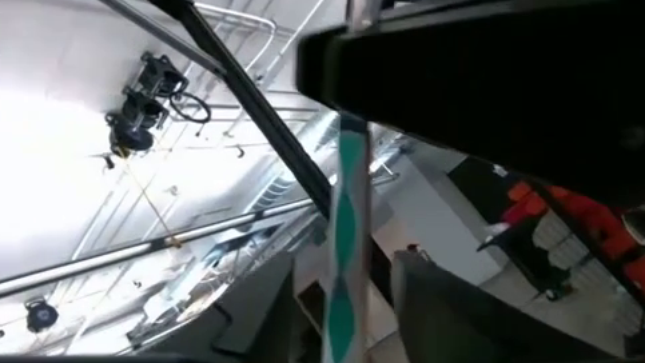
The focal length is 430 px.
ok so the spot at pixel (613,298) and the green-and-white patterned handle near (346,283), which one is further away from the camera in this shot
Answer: spot at pixel (613,298)
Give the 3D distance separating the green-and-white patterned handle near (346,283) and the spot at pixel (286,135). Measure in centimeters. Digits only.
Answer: 66.8
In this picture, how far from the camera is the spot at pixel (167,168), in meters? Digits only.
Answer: 3.410
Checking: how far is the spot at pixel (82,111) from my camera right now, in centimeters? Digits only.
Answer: 243.1
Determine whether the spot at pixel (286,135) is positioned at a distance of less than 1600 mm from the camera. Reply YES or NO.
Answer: YES
